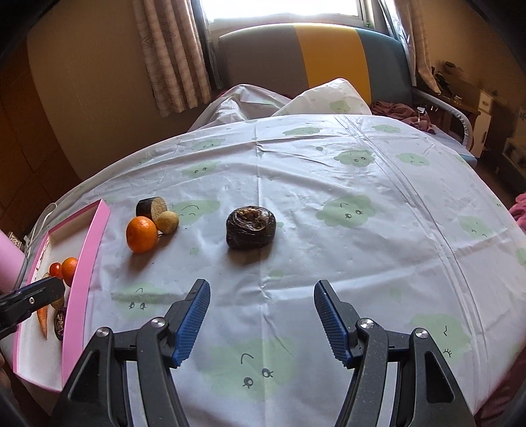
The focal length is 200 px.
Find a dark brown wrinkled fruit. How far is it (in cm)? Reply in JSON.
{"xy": [251, 226], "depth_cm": 17.4}
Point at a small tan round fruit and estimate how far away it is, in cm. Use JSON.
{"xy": [167, 223], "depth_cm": 20.7}
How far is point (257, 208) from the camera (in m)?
0.189
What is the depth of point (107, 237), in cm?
23.6
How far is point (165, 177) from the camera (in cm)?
30.9
